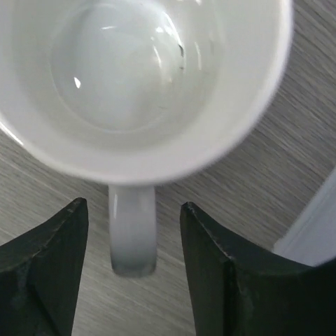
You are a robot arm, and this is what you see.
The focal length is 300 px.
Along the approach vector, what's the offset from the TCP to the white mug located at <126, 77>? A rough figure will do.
2 in.
